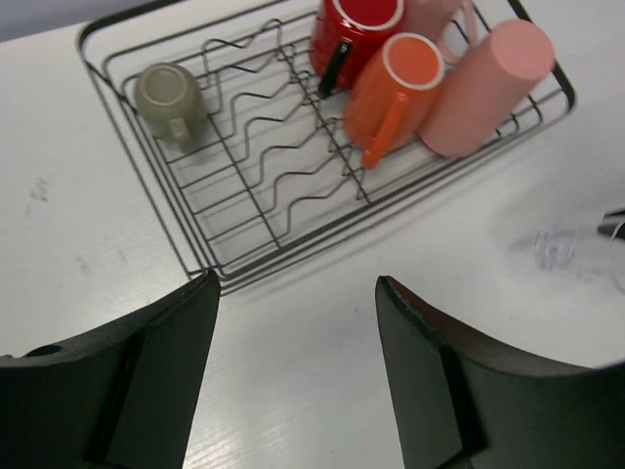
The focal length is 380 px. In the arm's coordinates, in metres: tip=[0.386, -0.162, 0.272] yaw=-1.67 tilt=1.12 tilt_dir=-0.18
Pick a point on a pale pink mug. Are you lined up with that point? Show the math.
Pale pink mug: pixel (428, 17)
Going straight down, the gripper lands at: (265, 310)
Gap right in the image ≈ 0.150 m
Gap up in the image ≈ 0.293 m
Image right, in the arm's axes = (cos(yaw), sin(yaw)) = (cos(-1.67), sin(-1.67)) = (-0.099, -0.995)
Image up, in the arm's axes = (-sin(yaw), cos(yaw)) = (0.995, -0.099)
Move = gap right × image right + gap up × image up = 0.150 × (-0.099, -0.995) + 0.293 × (0.995, -0.099) = (0.277, -0.178) m
Target = tip + move = (0.386, -0.162) + (0.277, -0.178) = (0.663, -0.340) m
Length of the move = √(0.277² + (-0.178)²) = 0.329 m
Lined up (within 0.02 m)? 0.329 ≥ 0.02, so no
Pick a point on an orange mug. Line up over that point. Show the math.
Orange mug: pixel (395, 88)
Going straight down, the gripper lands at: (265, 310)
Gap right in the image ≈ 0.100 m
Gap up in the image ≈ 0.186 m
Image right, in the arm's axes = (cos(yaw), sin(yaw)) = (cos(-1.67), sin(-1.67)) = (-0.099, -0.995)
Image up, in the arm's axes = (-sin(yaw), cos(yaw)) = (0.995, -0.099)
Move = gap right × image right + gap up × image up = 0.100 × (-0.099, -0.995) + 0.186 × (0.995, -0.099) = (0.175, -0.118) m
Target = tip + move = (0.386, -0.162) + (0.175, -0.118) = (0.561, -0.280) m
Length of the move = √(0.175² + (-0.118)²) = 0.211 m
Lined up before the move (within 0.02 m)? 0.211 ≥ 0.02, so no
